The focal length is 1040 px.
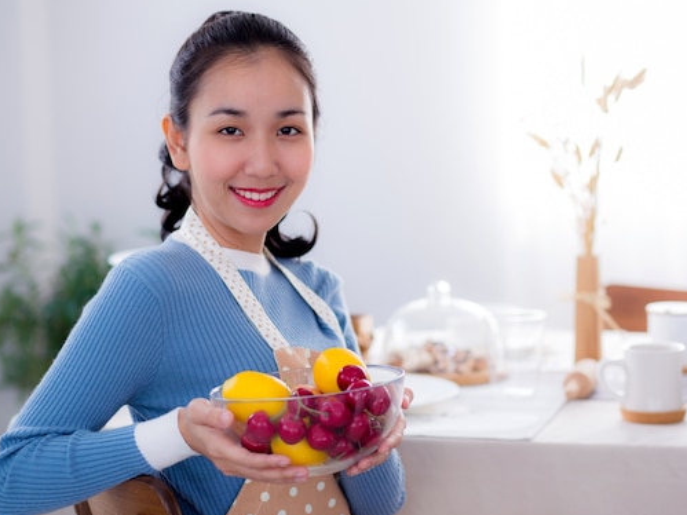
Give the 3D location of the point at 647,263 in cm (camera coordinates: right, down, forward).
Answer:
(97, 2, 333)

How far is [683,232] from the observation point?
3286 mm

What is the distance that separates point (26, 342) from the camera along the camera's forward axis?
10.1 feet

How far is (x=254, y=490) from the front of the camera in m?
1.11

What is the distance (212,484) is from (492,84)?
2.51 metres

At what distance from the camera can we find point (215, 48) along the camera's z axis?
45.2 inches

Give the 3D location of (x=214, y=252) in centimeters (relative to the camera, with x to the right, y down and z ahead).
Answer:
(-15, -1, 119)

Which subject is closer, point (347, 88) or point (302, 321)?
point (302, 321)

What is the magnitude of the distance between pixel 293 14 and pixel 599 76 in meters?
1.05

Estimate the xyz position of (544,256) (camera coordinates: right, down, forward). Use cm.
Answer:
(66, 0, 344)

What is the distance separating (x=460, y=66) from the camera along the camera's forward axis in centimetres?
345

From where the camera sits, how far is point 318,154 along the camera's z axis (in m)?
3.58

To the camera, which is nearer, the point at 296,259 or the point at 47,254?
the point at 296,259

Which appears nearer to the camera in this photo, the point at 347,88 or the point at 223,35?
the point at 223,35

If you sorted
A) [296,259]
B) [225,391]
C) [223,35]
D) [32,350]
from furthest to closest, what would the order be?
[32,350]
[296,259]
[223,35]
[225,391]

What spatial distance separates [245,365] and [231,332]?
0.04 meters

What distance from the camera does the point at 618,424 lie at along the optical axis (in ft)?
4.84

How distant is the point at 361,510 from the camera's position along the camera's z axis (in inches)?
48.5

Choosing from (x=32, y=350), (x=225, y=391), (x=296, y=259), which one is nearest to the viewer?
(x=225, y=391)

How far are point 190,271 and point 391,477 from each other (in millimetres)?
358

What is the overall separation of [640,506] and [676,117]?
2092 mm

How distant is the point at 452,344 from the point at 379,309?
178cm

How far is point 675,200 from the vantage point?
10.7 ft
